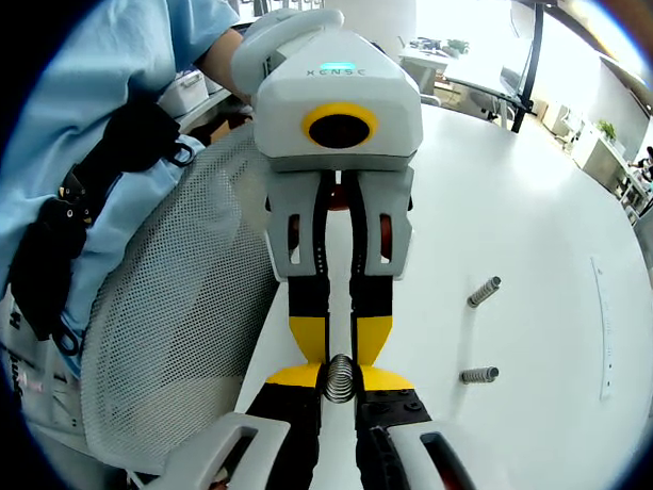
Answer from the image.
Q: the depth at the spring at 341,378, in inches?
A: about 4.1 in
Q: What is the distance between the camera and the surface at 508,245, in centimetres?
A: about 25.8 cm
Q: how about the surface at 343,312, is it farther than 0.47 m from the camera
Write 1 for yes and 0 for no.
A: 0
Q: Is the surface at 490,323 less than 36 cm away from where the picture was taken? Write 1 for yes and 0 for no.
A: 1
